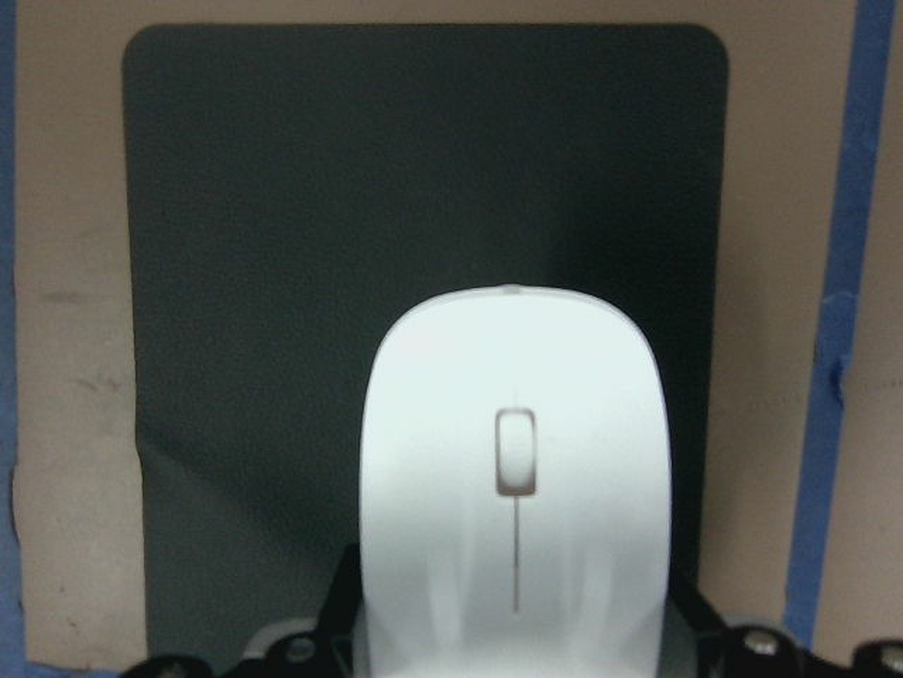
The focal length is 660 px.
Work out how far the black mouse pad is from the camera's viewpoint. approximately 0.184 metres
